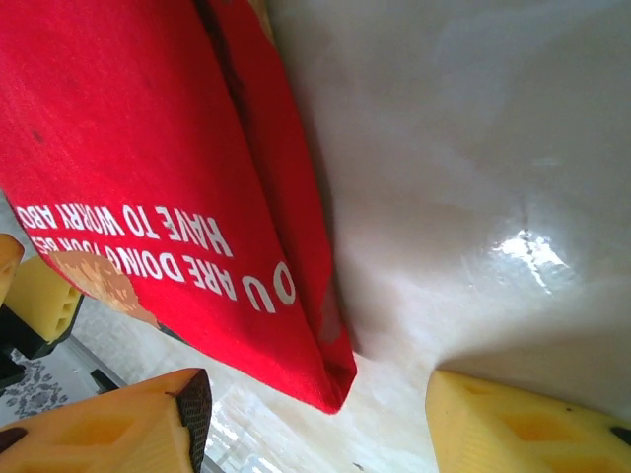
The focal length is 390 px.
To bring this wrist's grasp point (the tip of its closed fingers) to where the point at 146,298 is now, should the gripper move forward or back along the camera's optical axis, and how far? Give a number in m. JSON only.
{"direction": "forward", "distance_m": 0.023}

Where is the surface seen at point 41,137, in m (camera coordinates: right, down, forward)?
(-0.073, -0.028, 0.103)

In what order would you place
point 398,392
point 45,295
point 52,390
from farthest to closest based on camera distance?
point 52,390 → point 45,295 → point 398,392

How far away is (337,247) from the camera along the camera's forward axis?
0.087 meters

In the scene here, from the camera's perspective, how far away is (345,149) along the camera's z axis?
7.2 centimetres

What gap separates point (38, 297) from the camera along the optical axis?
24.9 cm

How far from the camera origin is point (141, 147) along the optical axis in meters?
0.078

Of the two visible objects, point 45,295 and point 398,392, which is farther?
point 45,295

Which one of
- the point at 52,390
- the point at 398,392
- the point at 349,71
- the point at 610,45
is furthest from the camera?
the point at 52,390

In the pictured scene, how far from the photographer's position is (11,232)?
0.341 meters

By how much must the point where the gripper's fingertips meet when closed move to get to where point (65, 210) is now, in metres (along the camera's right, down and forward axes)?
(-0.077, -0.045, 0.024)

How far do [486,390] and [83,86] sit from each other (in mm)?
103

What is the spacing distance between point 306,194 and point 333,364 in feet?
0.143

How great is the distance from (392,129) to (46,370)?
798 mm

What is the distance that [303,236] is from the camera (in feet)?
0.260

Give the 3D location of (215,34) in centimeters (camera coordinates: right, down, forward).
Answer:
(-1.6, -3.3, 6.2)

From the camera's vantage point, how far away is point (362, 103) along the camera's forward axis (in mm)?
65

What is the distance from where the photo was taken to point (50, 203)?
0.400 feet

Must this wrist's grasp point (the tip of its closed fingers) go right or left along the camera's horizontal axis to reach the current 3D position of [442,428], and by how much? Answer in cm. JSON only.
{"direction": "right", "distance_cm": 2.7}

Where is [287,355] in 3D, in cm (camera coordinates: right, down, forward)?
(-0.7, 2.7, 9.0)

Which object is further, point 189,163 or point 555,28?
point 189,163

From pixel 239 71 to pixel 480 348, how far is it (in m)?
0.068

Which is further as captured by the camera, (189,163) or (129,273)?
(129,273)

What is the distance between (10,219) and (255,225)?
0.357 metres

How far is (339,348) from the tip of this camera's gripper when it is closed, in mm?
11

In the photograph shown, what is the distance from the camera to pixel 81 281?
146 millimetres
